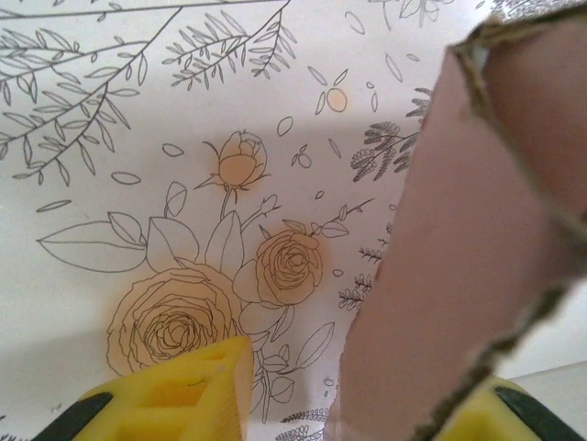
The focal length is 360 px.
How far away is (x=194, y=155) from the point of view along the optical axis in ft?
0.362

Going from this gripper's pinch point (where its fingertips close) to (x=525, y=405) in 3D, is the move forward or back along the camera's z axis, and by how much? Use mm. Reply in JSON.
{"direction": "back", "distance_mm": 36}

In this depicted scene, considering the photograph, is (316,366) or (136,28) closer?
(136,28)

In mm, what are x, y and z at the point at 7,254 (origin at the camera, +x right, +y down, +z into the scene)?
(-72, 8, 88)

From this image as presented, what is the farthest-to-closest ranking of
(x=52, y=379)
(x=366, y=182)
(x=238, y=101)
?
(x=366, y=182) → (x=238, y=101) → (x=52, y=379)

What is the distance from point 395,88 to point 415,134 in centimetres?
2.2

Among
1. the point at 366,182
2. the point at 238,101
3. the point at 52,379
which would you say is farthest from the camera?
the point at 366,182

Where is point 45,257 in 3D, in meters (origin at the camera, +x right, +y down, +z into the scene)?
(-0.065, 0.009, 0.091)

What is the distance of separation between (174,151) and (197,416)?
2.97 inches

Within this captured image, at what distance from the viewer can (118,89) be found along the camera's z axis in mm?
100

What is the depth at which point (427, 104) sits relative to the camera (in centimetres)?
16.1

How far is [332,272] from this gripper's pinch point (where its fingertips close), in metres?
0.044

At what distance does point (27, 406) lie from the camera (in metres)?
0.089

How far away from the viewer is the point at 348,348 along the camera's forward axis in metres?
0.131

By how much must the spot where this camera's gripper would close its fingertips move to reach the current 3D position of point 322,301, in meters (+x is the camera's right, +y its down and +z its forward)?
(0.008, -0.005, 0.038)

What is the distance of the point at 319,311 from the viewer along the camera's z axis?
13.1 centimetres

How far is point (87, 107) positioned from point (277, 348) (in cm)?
9.4

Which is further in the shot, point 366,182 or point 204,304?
point 366,182

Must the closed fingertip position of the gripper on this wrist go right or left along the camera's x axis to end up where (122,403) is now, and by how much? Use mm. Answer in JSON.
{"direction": "left", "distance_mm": 32}

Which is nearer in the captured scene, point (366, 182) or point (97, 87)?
point (97, 87)

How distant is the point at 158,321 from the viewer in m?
0.104

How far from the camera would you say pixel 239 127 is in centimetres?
11.7

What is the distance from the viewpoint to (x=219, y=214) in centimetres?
11.4

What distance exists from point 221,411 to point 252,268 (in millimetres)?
58

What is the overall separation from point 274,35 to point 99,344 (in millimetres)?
112

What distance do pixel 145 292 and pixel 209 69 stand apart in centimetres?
7.1

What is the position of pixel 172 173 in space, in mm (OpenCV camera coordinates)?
(-37, -14, 107)
